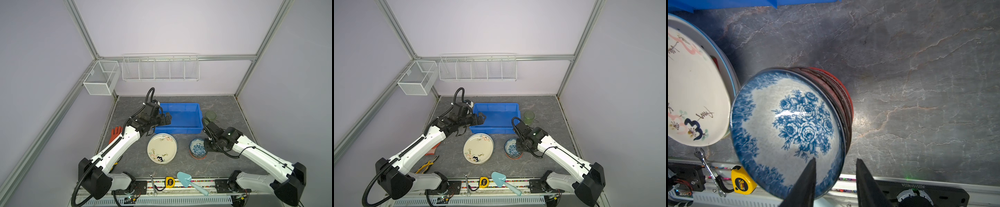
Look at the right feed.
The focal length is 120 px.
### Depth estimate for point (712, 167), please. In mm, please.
It's about 292 millimetres away.

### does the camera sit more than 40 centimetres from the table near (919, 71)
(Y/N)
N.

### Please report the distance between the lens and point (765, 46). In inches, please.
Looks like 8.1 inches.

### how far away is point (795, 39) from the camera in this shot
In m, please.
The depth is 0.198 metres.

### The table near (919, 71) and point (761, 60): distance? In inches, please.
Roughly 10.7 inches.

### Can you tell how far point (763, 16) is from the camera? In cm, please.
About 19.5 centimetres.

